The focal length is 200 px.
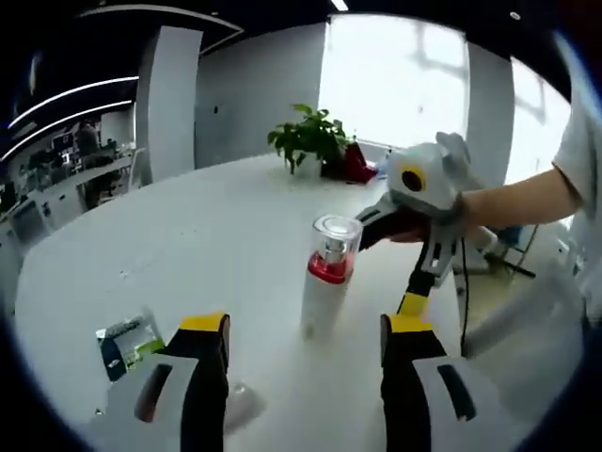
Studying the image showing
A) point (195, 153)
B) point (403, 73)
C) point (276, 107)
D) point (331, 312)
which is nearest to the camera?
point (331, 312)

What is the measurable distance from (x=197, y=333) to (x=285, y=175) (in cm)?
90.5

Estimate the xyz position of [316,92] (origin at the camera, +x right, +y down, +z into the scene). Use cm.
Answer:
(13.9, -162.6, 205.0)

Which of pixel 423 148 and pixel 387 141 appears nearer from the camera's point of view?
pixel 423 148

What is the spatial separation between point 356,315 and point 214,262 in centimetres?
26.9

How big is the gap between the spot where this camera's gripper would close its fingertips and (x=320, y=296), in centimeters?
5.9

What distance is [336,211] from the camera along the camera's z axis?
23.67 inches

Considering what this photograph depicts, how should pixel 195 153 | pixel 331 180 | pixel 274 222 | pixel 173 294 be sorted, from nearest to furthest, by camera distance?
pixel 173 294
pixel 274 222
pixel 331 180
pixel 195 153

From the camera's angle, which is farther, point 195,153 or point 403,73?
point 195,153

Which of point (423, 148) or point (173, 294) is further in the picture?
point (173, 294)

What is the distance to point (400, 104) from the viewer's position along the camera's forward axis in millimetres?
1754

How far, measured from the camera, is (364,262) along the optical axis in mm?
389

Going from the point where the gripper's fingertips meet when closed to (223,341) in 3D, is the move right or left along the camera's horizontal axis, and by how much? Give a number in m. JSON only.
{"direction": "left", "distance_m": 0.039}

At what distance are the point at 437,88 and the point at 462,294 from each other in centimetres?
212.4

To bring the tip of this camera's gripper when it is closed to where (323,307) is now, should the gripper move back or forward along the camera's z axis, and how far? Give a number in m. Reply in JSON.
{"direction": "forward", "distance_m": 0.061}

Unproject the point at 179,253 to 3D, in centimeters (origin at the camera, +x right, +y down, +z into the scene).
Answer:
(-26.2, 5.8, 35.2)

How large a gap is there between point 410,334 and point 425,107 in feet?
8.011

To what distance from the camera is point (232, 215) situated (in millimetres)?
523

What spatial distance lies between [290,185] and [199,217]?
400 millimetres

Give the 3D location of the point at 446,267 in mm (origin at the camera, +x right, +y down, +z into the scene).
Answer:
(126, 38, 142)

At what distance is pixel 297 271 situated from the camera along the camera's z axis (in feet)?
1.154

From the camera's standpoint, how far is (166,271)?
0.988 ft

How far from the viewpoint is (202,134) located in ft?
9.563

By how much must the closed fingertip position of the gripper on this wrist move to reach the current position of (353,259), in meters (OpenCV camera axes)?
(0.046, -0.020, 0.049)

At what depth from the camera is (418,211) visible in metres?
0.189

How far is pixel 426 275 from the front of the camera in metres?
0.148

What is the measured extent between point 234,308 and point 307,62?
2725 millimetres
